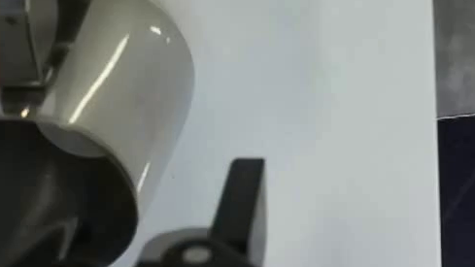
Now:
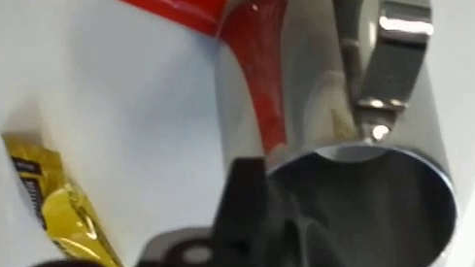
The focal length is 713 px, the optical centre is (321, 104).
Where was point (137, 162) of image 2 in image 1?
out of view
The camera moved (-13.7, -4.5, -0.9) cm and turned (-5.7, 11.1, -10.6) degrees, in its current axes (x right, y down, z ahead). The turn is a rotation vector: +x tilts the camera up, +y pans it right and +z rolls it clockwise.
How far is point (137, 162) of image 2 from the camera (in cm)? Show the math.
In image 1: out of view, so can't triangulate
Depth by eye: about 30.0 cm
